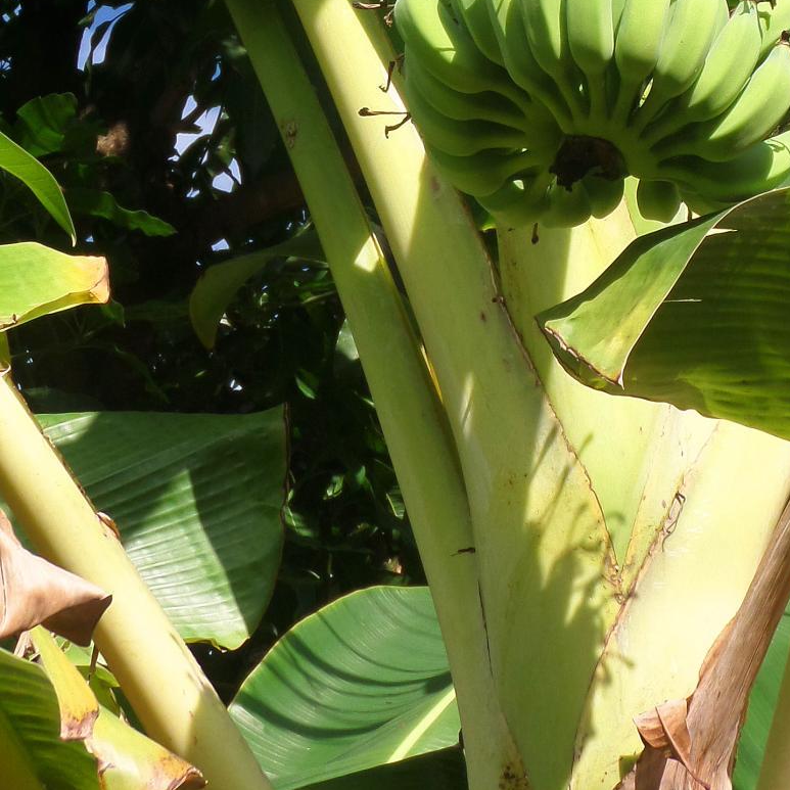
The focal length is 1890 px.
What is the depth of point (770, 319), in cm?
130.0
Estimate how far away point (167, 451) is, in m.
1.679
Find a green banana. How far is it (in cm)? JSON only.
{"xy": [548, 19], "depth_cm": 125.9}
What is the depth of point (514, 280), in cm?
146.9
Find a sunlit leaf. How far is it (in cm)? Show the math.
Position in the image: (188, 506)
Edge pixels: (113, 411), (265, 606)
Size in the image = √((265 - 113)² + (606 - 411)²) = 247 px
Physical size ≈ 21.7 cm
Distance from the camera = focal length × physical size / size in the image = 1890 × 21.7 / 247 = 166.0 cm
